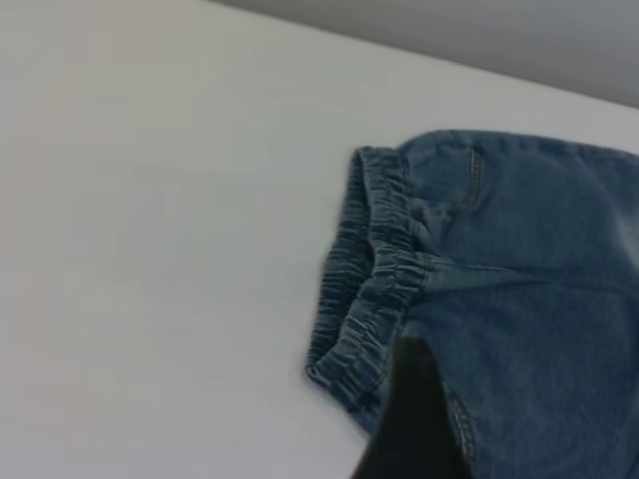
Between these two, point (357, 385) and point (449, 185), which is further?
point (449, 185)

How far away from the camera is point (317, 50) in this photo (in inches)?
24.55

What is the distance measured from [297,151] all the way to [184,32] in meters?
0.169

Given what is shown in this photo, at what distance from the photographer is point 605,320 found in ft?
1.709

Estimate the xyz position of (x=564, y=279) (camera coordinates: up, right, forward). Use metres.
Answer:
(-0.029, 0.207, 0.535)

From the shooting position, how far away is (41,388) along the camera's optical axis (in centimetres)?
40.9

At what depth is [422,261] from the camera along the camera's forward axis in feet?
1.600

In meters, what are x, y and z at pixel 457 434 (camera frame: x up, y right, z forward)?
(-0.137, 0.096, 0.447)

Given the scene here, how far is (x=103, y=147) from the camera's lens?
51.2 cm

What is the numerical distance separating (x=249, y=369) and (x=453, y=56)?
46.7 cm

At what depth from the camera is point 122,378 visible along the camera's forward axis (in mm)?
422

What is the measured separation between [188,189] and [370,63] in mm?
247

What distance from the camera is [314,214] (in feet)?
1.718

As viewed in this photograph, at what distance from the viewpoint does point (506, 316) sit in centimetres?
50.1

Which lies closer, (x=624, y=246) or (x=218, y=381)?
(x=218, y=381)

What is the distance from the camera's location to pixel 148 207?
0.493m

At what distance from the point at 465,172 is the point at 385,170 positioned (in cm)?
8.2

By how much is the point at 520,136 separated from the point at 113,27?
1.340ft

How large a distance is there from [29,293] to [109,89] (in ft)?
0.666

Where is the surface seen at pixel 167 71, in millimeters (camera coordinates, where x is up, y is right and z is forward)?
(162, -146, 567)
